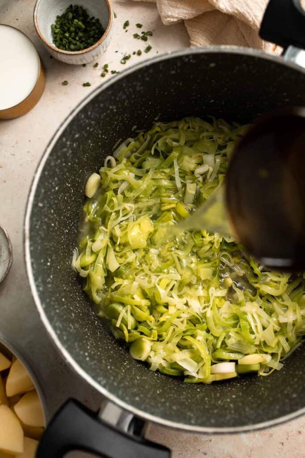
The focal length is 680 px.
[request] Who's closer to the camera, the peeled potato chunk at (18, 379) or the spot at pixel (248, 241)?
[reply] spot at pixel (248, 241)
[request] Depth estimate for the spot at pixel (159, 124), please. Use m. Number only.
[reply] 0.603
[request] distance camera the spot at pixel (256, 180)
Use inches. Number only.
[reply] 17.7
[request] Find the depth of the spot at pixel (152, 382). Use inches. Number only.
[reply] 21.6
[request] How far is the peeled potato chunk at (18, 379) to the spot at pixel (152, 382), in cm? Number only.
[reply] 11.8
